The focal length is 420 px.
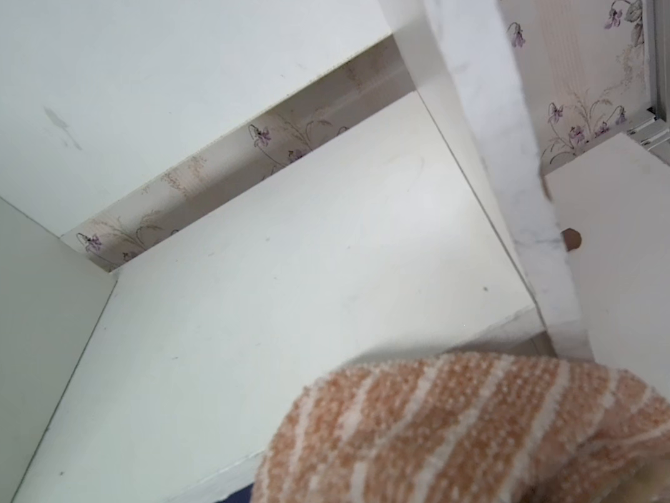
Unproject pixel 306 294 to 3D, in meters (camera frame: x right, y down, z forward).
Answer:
(-0.008, 0.014, 0.152)

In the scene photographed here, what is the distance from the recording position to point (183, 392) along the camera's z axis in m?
0.156

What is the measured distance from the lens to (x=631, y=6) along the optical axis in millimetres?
432

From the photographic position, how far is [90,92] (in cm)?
20.6

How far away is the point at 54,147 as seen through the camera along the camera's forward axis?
21.9 cm

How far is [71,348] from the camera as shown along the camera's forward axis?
0.216 m

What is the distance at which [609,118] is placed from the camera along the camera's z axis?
49.8cm

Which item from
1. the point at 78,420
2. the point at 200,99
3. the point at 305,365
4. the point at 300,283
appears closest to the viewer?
the point at 305,365

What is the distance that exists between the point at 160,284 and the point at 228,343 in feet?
0.266

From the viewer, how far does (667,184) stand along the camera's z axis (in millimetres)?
375

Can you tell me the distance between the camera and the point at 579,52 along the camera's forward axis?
0.460 m

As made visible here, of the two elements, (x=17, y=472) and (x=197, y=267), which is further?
(x=197, y=267)

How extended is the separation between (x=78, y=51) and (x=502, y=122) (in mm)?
186

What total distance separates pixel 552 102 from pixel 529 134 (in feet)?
1.673

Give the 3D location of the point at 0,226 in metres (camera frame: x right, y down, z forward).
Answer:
(-0.135, -0.008, 0.220)

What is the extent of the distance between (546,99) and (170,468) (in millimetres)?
527

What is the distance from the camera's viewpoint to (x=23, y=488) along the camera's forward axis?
0.174 m

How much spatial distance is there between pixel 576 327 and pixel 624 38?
0.527m

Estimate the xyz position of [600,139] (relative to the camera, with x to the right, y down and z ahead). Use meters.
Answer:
(0.353, -0.142, 0.505)

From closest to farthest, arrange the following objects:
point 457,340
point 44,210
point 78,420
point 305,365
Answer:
1. point 457,340
2. point 305,365
3. point 78,420
4. point 44,210

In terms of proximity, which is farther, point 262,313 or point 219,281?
point 219,281

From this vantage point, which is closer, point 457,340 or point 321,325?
point 457,340

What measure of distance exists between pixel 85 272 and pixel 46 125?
0.212 feet
